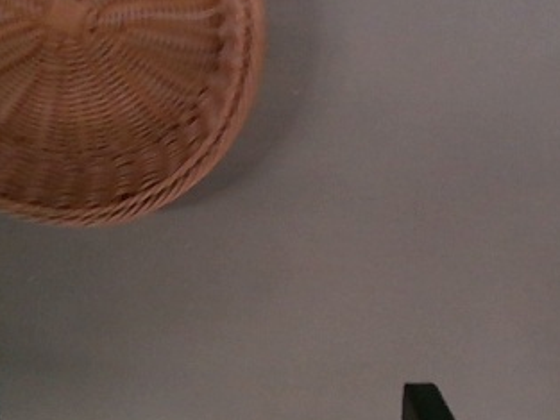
distance from camera to point (271, 252) - 57 cm.
more distant of point (25, 270) / point (20, 197) - Point (25, 270).
3D dist point (20, 197) to point (271, 252) - 20 cm.
point (288, 208) observed depth - 55 cm.
measured depth of point (265, 120) - 52 cm.
straight-line distance point (15, 338) to point (228, 379) - 19 cm.
